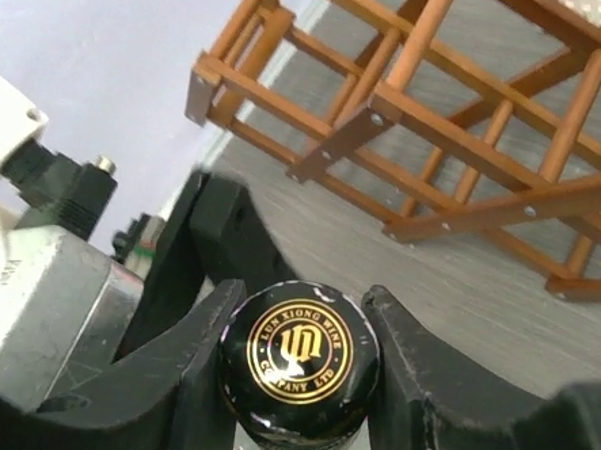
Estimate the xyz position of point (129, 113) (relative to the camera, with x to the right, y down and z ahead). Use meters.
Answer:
(-0.210, -0.138, 0.726)

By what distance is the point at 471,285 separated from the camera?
493 millimetres

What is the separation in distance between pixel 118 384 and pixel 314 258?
503 mm

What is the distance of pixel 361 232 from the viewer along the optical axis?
571 mm

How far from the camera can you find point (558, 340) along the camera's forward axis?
1.447 feet

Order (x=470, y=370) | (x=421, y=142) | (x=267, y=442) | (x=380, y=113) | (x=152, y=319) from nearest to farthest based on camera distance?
(x=470, y=370) → (x=267, y=442) → (x=152, y=319) → (x=380, y=113) → (x=421, y=142)

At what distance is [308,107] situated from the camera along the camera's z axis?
685mm

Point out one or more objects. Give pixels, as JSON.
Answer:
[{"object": "rack", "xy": [505, 122]}]

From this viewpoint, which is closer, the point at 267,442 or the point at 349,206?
the point at 267,442

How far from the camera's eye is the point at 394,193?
22.51 inches

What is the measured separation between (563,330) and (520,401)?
1.347 ft

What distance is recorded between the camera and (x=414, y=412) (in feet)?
0.246

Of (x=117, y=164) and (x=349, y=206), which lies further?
(x=117, y=164)

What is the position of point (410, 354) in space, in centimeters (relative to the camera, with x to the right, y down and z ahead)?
(1.8, 2.1, 9.5)

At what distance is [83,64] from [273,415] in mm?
643

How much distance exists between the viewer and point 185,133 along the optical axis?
0.794 m

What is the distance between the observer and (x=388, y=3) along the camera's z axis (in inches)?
27.45

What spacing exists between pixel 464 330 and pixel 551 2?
0.848ft
